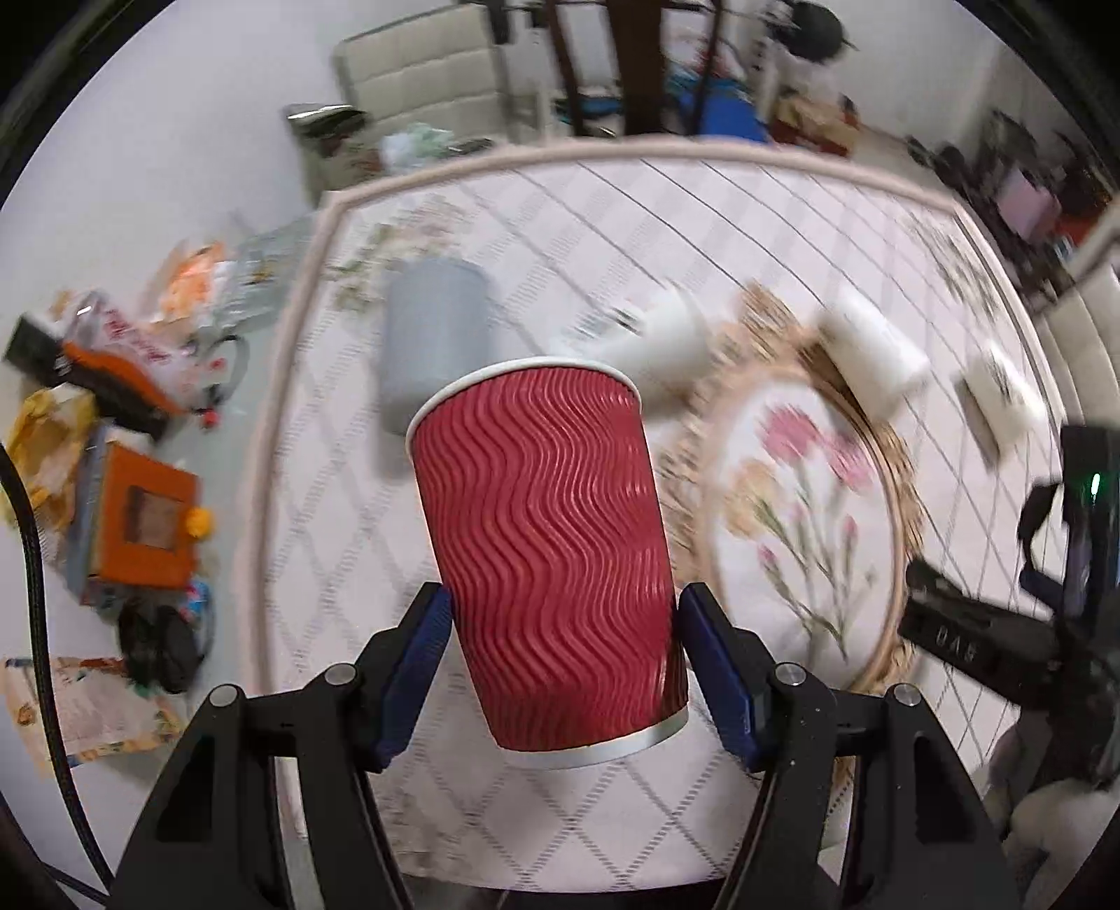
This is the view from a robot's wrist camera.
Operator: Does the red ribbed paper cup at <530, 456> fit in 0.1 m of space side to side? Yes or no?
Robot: yes
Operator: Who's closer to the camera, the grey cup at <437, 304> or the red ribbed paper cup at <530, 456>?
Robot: the red ribbed paper cup
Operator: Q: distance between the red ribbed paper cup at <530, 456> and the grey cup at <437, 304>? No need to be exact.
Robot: about 0.18 m
